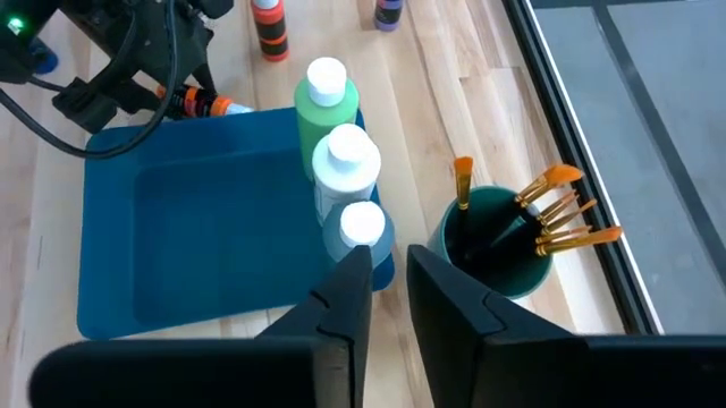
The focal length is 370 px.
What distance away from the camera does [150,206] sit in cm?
38.1

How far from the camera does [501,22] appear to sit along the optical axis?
50.3 centimetres

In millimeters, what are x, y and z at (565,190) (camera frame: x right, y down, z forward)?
(237, -12, 427)

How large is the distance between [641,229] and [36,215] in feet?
5.517

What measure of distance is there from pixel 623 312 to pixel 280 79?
458 mm

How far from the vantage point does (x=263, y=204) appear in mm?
392

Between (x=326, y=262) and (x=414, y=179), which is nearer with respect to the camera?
(x=326, y=262)

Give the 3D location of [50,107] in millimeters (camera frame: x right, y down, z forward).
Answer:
(-346, -104, 406)

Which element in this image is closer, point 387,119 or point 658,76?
point 387,119

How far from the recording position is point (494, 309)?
0.219ft

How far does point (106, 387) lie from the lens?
0.035 meters

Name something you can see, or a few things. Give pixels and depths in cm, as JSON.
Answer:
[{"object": "brush cup", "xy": [500, 244], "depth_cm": 30.8}]

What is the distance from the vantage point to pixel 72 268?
0.354m

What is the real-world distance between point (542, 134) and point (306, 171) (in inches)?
11.43

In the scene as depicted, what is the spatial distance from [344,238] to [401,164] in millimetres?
210

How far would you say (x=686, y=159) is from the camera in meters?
1.474

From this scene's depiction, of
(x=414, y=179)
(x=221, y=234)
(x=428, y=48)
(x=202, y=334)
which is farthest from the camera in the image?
(x=428, y=48)

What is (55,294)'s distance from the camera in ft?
1.134
